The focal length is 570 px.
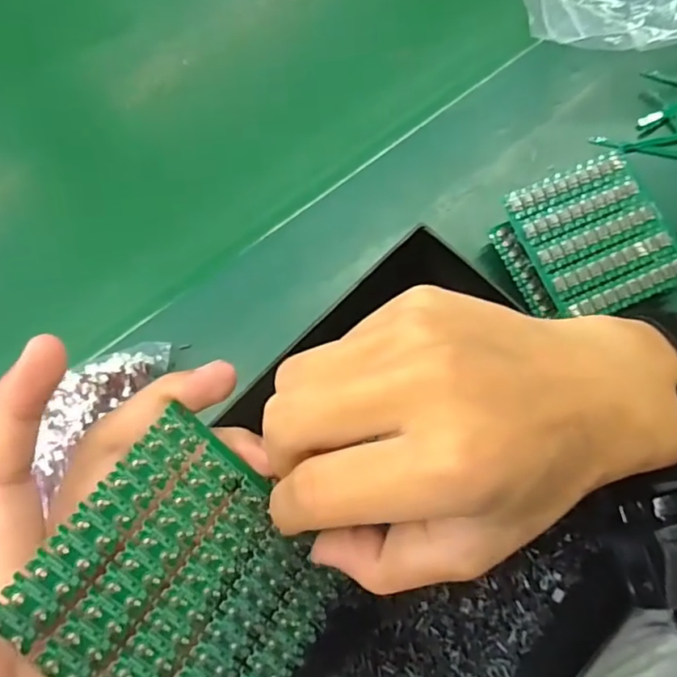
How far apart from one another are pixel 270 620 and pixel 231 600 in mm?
16

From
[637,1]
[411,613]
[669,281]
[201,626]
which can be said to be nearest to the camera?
[201,626]

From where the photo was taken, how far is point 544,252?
324 millimetres

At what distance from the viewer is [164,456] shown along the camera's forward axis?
0.18 meters

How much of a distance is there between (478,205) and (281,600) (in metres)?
0.28

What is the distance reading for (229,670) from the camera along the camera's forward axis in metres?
0.17

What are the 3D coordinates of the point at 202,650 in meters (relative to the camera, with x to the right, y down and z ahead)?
(-0.041, 0.095, 0.170)

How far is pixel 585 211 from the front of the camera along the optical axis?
0.33m

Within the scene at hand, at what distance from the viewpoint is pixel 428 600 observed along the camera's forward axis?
257 millimetres

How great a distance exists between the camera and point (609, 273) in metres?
0.32

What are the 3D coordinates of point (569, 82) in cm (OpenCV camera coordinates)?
(16.5, -18.0, 40.5)

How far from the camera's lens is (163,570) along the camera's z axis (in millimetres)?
171

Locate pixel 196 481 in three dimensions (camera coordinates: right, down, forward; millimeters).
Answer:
(-46, 47, 185)

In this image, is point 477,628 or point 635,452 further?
point 477,628

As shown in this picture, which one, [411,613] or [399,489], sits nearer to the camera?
[399,489]

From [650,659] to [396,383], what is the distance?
0.44 m

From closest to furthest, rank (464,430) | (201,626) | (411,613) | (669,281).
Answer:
1. (464,430)
2. (201,626)
3. (411,613)
4. (669,281)

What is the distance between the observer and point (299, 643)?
0.19 meters

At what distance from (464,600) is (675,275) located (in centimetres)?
21.3

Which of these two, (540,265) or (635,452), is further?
(540,265)

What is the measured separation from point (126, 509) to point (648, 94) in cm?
41.7

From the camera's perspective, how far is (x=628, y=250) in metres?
0.32
